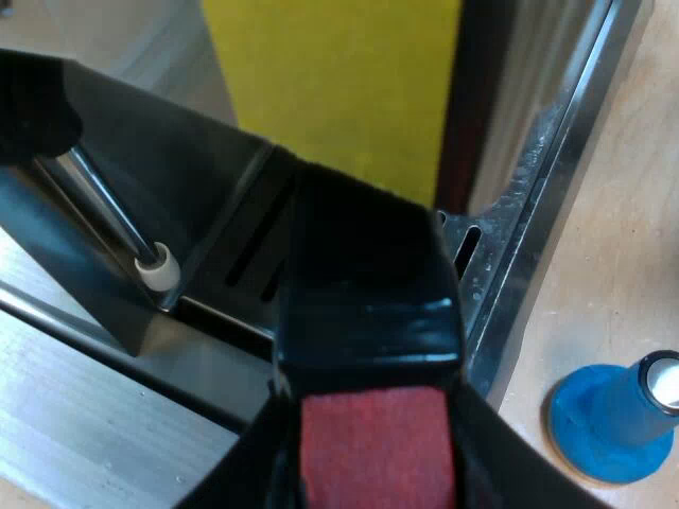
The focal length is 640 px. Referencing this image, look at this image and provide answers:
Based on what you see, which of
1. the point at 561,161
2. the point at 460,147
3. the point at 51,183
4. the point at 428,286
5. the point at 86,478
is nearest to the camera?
the point at 460,147

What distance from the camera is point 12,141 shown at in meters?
0.138

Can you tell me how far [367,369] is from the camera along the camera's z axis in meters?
0.084

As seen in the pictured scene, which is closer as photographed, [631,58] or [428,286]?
[428,286]

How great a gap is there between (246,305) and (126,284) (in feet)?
0.151

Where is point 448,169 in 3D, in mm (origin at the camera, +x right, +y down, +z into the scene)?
(10, -10, 64)

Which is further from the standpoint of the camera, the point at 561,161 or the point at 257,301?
the point at 561,161

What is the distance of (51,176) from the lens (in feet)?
0.563

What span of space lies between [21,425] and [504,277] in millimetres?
193

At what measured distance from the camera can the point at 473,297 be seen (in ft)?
0.833

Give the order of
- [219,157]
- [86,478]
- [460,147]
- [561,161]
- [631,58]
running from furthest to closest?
[631,58]
[561,161]
[219,157]
[86,478]
[460,147]

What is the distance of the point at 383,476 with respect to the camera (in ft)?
0.268

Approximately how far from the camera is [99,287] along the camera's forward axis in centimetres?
21.6

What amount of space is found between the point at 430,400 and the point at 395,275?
0.018 meters

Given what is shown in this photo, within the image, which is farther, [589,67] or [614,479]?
[589,67]

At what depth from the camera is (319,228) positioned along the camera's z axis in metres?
0.095

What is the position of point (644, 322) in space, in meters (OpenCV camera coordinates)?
(0.140, 0.025, 0.307)

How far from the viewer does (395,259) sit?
0.092 metres

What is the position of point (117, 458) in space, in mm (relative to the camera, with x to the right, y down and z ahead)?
(-84, 68, 235)

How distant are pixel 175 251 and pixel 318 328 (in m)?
0.173

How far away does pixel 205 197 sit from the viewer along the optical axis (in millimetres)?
255

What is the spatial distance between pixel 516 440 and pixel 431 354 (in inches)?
0.65

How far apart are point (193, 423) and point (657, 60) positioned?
329 millimetres
